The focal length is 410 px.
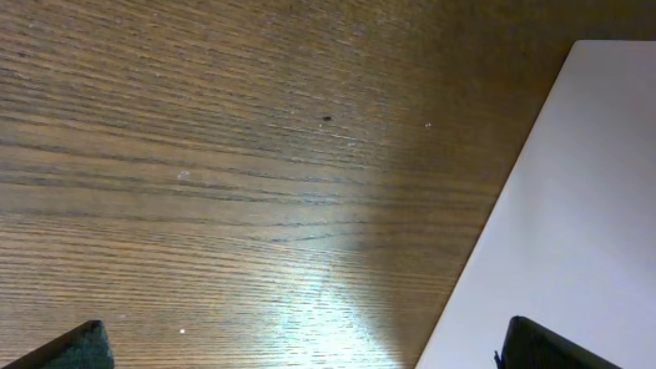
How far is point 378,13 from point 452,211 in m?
0.096

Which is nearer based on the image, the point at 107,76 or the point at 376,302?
the point at 107,76

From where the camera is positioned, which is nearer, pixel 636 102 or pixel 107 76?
pixel 107 76

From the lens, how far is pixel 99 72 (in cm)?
12.1

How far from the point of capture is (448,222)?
19.6 cm

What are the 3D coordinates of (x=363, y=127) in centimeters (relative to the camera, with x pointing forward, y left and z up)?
(16.2, -1.4, 2.2)

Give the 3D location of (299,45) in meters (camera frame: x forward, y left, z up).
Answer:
(0.142, 0.010, 0.048)

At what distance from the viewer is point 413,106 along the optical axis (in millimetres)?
167

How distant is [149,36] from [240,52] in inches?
1.11

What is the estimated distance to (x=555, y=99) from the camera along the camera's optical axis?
0.611 ft

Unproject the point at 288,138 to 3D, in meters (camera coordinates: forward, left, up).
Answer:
(0.151, 0.015, 0.017)

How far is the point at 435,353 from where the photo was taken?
0.214m

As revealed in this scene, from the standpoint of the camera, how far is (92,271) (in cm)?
13.9

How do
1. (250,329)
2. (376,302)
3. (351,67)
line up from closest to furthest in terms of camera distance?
1. (351,67)
2. (250,329)
3. (376,302)

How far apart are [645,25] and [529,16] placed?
0.243 feet

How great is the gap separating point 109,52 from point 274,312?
0.118 metres

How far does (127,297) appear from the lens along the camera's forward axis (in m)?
0.147

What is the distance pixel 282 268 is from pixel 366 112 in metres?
0.072

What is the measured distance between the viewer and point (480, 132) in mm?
185

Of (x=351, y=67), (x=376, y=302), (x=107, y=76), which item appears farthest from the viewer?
(x=376, y=302)

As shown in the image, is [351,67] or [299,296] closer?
[351,67]

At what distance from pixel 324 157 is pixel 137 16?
7.9 cm

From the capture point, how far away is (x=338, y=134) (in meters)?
0.158
